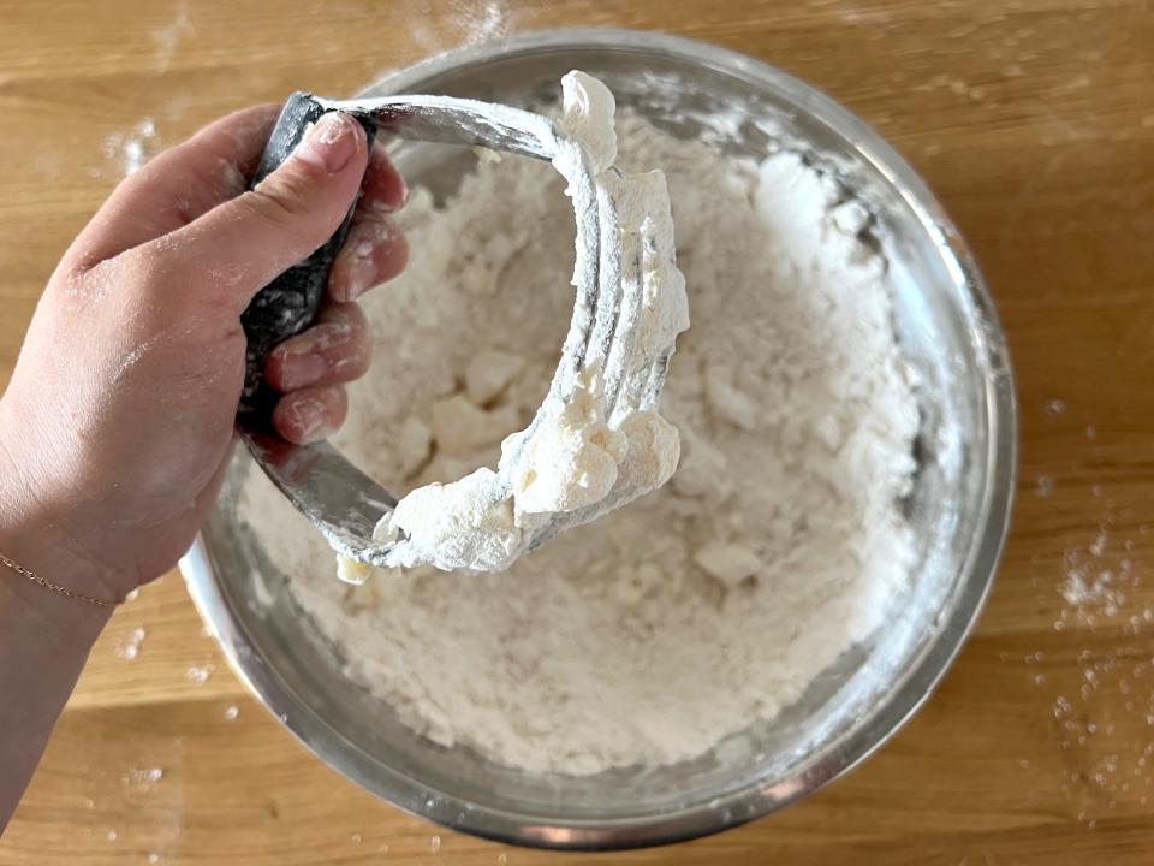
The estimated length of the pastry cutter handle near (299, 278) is 11 cm.
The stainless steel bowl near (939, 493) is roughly 27 cm across.
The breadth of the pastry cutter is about 14 cm.
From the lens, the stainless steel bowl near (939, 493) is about 48 cm away.
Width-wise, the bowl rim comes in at 27 cm.
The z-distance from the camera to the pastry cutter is 46 cm.
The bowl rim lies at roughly 45 cm from the camera.
